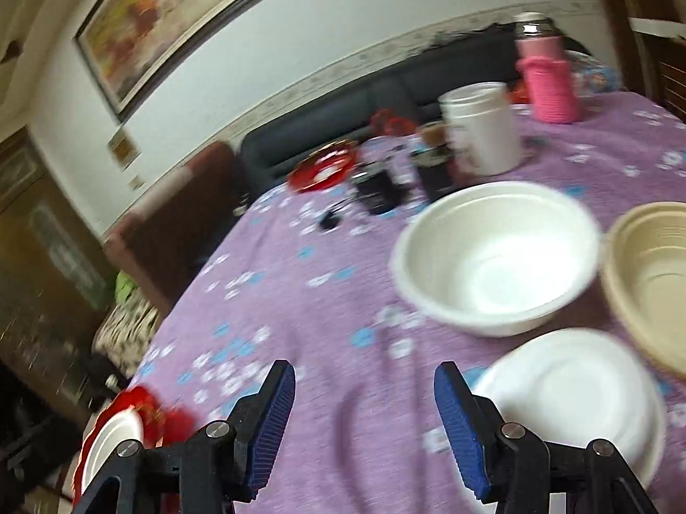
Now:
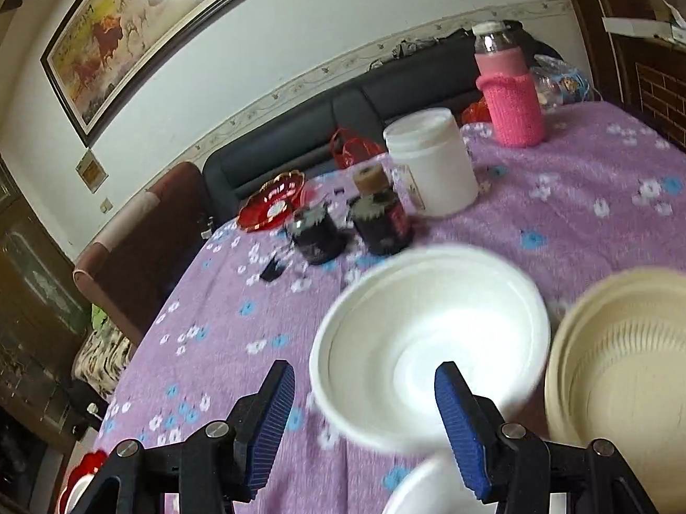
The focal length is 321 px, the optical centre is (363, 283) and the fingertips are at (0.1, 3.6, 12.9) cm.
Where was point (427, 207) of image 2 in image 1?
[479, 166]
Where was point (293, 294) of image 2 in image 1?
[354, 237]
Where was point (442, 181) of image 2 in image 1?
[494, 143]
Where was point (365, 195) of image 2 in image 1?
[427, 147]
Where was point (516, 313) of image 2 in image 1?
[571, 233]
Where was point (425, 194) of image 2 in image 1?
[478, 154]
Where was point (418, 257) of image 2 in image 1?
[485, 188]
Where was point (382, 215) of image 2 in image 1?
[443, 165]
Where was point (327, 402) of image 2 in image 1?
[416, 292]
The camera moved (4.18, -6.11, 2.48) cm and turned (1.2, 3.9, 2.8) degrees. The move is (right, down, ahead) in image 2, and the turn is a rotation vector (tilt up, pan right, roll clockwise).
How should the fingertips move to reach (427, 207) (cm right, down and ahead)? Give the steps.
Match in image 1: (479, 166)
Lens distortion: too large to triangulate
Depth by eye: about 35.2 cm
Right of the camera: about 7.3 cm
Down from the camera: about -8.6 cm
Offset = (right, down, depth) - fingertips = (7.3, -8.6, 35.2) - (0.1, 3.6, 12.9) = (7.2, -12.2, 22.3) cm
Between the fingers? no
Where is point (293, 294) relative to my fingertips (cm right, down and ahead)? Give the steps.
Match in image 1: (354, 237)
Lens distortion: small
Without the rotation = (354, 237) rotated by (-1.2, -3.9, -2.8) degrees = (330, 245)
Disparity in y = 245 - 294 = -49 px
Pixels from centre = 245 - 283 = -38 px
Depth = (focal length * move down - pixels from centre * move ahead) / disparity = (321 * (-6.11) - (-38) * 2.48) / (-49) = (-1961.31 - (-94.24)) / (-49) = -1867.07 / (-49) = 38.1 cm
Right of the camera = (x - centre x) * depth / focal length = (293 - 363) * 38.1 / 321 = -8.3 cm
Down from the camera = (y - centre y) * depth / focal length = (294 - 283) * 38.1 / 321 = 1.3 cm
Offset = (right, down, depth) - fingertips = (-8.3, 1.3, 38.1) - (0.1, 3.6, 12.9) = (-8.4, -2.3, 25.2) cm
Between the fingers? no
